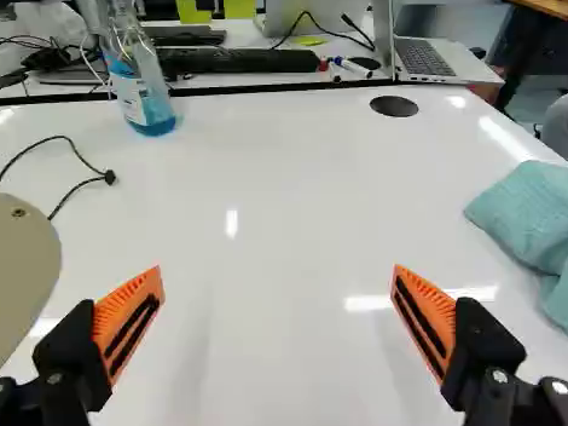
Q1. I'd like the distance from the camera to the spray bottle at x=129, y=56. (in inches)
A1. About 15.4 in

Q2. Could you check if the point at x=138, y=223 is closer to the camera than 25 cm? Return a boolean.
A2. False

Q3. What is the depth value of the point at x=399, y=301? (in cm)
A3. About 17.1 cm

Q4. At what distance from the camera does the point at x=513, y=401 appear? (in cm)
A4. About 9.8 cm

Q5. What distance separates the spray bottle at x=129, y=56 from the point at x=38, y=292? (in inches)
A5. About 12.7 in

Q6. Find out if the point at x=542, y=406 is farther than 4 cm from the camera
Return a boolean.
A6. True

